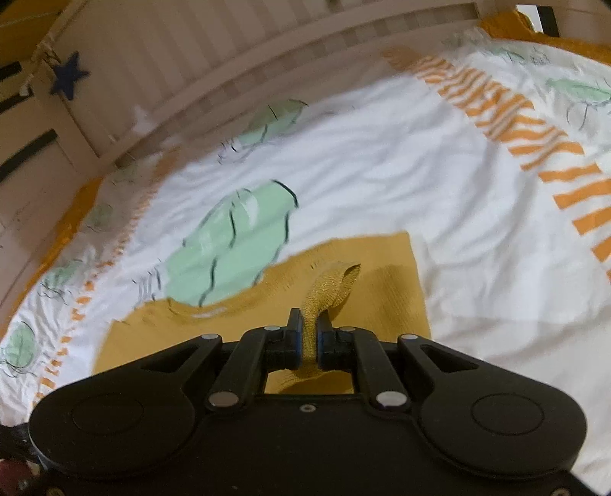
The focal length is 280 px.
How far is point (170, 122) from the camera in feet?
3.226

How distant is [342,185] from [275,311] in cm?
16.7

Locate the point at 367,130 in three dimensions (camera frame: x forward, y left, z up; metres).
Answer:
(0.409, -0.090, 0.185)

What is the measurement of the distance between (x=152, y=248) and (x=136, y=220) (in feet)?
0.919

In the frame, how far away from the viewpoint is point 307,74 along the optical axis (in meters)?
0.839

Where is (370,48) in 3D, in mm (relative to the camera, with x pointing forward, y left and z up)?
(766, -206, 674)

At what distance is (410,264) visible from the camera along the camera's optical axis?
193 mm

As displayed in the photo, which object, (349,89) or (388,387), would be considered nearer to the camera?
(388,387)

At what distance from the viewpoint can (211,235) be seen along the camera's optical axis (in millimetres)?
389

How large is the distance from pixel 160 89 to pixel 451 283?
1201 mm

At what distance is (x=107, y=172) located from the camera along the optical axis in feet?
3.497

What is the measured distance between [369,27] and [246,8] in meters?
0.439

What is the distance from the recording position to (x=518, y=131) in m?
0.240

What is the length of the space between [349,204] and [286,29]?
2.880 ft

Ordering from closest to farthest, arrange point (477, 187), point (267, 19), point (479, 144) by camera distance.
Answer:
point (477, 187), point (479, 144), point (267, 19)

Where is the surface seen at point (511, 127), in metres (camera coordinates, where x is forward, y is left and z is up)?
(0.250, -0.237, 0.144)

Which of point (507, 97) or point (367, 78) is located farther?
point (367, 78)

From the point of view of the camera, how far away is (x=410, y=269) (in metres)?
0.189

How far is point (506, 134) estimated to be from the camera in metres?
0.249

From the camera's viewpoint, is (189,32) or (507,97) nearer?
(507,97)

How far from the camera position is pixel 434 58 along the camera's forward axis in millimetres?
516

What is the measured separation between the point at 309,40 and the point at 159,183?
686 millimetres

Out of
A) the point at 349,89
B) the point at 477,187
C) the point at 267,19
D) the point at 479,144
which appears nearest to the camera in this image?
the point at 477,187
